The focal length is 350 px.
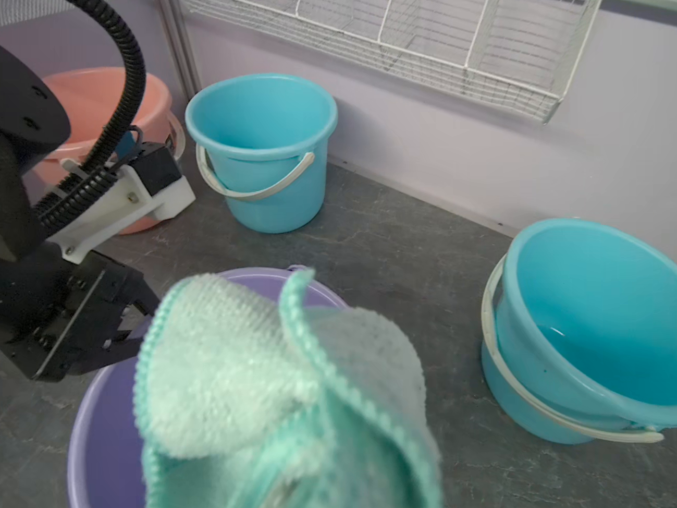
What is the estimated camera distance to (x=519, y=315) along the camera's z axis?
1.081 ft

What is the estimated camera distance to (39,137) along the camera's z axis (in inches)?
6.23

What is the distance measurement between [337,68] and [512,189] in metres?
0.405

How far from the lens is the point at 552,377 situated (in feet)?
1.039

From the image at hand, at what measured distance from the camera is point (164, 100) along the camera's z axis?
0.586 m

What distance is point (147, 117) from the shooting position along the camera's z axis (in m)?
0.571

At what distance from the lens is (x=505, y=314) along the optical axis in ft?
1.255

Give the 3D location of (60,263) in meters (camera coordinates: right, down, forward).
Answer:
(-0.161, 0.004, 0.221)

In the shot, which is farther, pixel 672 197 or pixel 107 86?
pixel 107 86

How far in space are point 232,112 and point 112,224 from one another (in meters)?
0.429

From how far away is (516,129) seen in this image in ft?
1.859

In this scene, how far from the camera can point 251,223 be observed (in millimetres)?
610

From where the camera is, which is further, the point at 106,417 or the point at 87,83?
the point at 87,83

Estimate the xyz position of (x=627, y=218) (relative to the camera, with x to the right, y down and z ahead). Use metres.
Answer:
(0.501, -0.058, 0.561)

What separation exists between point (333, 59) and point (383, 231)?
0.329 metres

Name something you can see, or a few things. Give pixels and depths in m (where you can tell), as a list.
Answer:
- cloth (281, 405)
- purple bucket (97, 443): 0.256 m

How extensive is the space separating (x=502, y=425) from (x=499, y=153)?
42.0cm

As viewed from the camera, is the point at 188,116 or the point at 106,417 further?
the point at 188,116
